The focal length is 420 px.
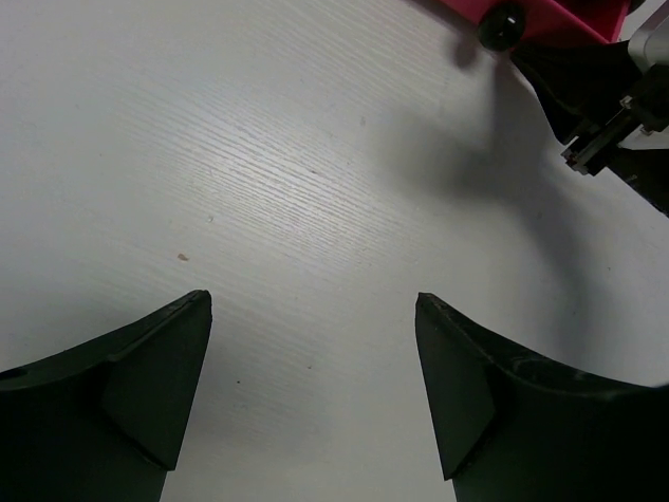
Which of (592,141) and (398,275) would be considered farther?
(398,275)

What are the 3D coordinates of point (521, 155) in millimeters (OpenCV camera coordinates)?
(150, -76, 335)

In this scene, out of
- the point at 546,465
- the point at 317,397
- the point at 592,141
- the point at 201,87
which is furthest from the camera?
the point at 317,397

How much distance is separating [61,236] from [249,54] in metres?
0.16

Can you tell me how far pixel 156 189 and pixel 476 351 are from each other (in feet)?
0.72

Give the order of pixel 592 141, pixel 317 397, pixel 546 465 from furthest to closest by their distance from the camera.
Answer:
pixel 317 397 > pixel 592 141 > pixel 546 465

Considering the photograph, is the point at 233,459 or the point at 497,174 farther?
the point at 497,174

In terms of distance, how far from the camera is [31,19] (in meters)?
0.23

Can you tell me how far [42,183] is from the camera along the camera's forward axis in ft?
0.76

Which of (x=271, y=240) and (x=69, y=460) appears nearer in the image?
(x=69, y=460)

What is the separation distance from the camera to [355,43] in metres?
0.29

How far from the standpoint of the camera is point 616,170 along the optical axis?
254mm

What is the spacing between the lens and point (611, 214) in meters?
0.37

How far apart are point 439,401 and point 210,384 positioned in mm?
185

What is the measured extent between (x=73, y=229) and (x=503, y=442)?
0.817ft

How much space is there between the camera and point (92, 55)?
23.9cm

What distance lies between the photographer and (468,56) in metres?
0.32

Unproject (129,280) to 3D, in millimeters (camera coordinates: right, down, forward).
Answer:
(-124, 18, 247)

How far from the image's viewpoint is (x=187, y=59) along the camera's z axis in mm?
256

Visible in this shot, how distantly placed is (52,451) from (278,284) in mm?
211

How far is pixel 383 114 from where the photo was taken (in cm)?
29.7

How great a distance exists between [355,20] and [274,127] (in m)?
0.10

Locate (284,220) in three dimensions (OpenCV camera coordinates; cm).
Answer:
(-3.3, -2.0, 27.6)
